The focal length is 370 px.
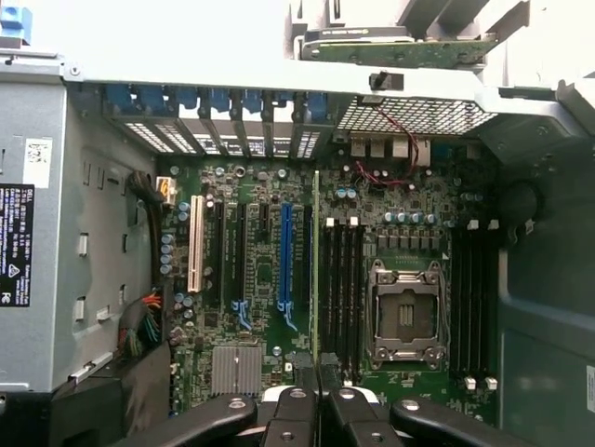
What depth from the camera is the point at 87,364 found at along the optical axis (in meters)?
0.226

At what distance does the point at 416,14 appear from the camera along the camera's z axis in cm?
34.0

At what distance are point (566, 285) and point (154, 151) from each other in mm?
355

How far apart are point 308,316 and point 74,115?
244mm

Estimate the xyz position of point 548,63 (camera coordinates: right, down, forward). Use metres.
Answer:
(0.270, -0.176, 0.389)

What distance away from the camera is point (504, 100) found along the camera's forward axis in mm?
222

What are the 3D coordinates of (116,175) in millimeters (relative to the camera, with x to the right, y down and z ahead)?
(-129, -37, 261)

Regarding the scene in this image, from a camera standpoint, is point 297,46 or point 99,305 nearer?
point 99,305

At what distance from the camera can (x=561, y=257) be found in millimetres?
282

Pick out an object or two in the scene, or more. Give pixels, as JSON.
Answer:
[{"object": "ram", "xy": [316, 262]}]

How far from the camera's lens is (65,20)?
0.354 m

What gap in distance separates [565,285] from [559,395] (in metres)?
0.085

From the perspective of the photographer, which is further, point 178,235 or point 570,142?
point 178,235

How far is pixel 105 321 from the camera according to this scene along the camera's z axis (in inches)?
9.89

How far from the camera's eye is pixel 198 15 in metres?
0.364

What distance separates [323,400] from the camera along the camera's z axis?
0.340 feet

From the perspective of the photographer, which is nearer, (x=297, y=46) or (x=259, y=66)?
(x=259, y=66)

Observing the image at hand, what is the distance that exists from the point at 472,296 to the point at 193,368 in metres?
0.274
